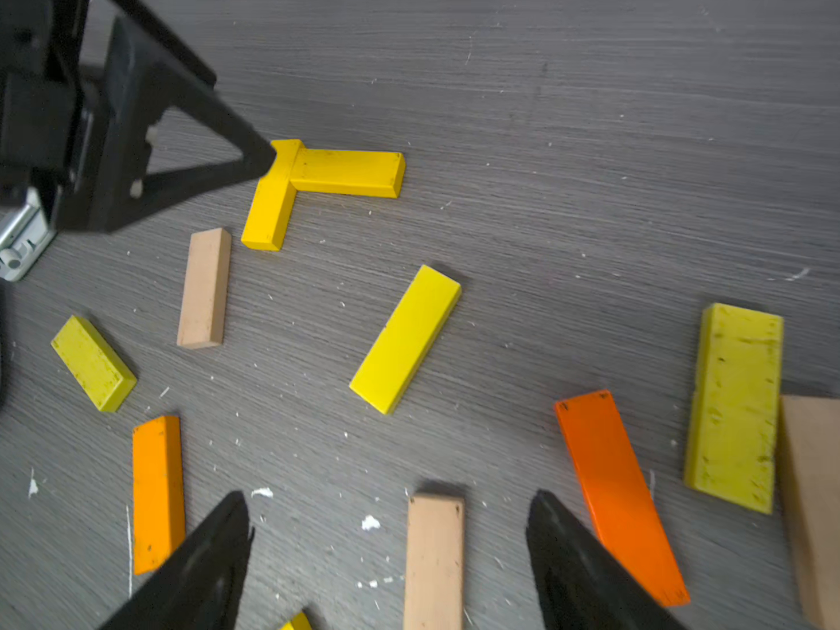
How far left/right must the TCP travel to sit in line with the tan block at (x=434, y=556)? Estimate: 18 mm to the right.
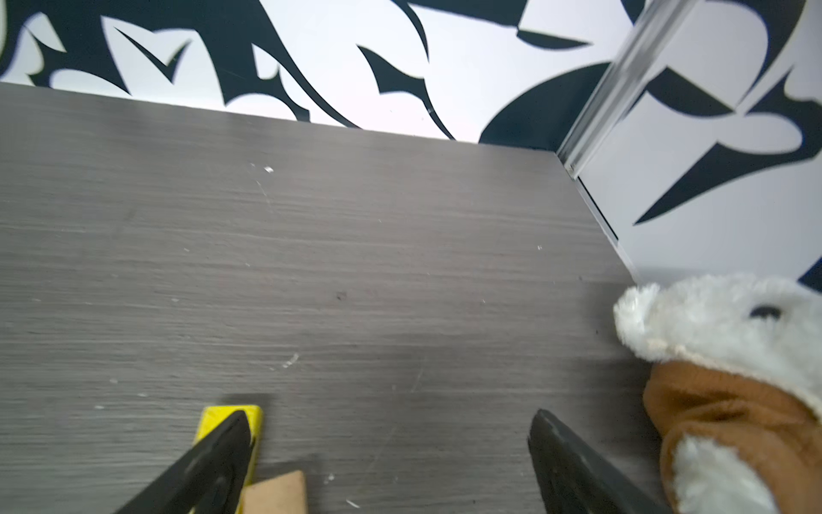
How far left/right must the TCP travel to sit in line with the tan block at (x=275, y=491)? Estimate: 64 mm to the left.
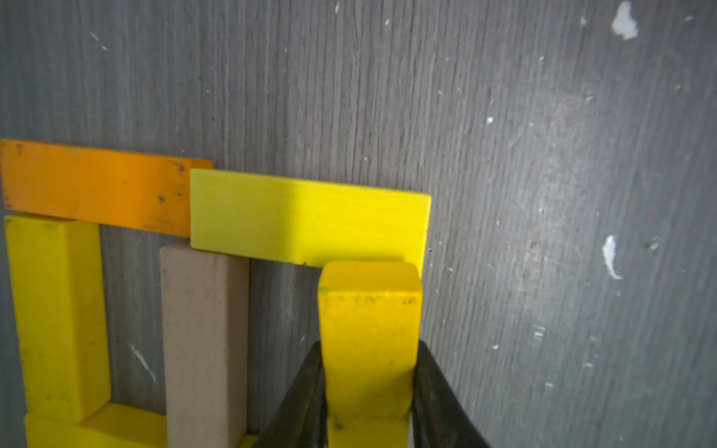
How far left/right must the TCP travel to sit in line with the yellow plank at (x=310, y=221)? Estimate: 19 mm to the left.
